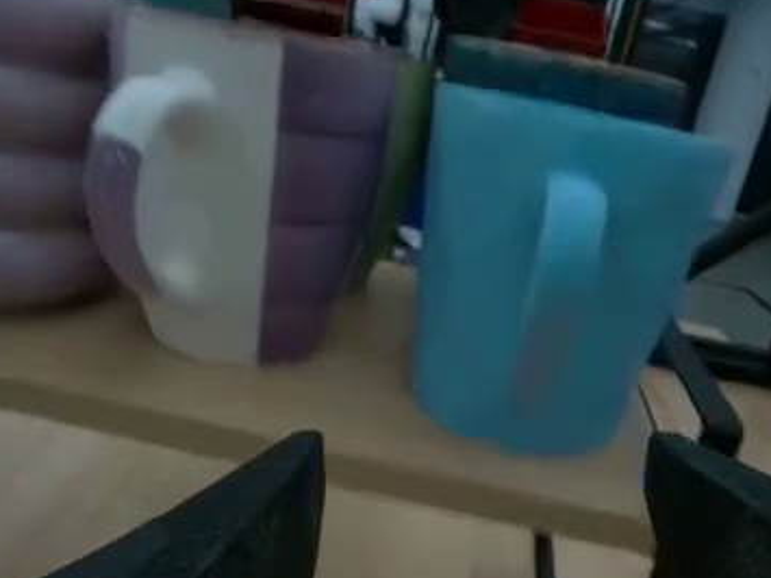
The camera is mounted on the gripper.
open gripper how much for the blue mug?
=> about 7.9 centimeters
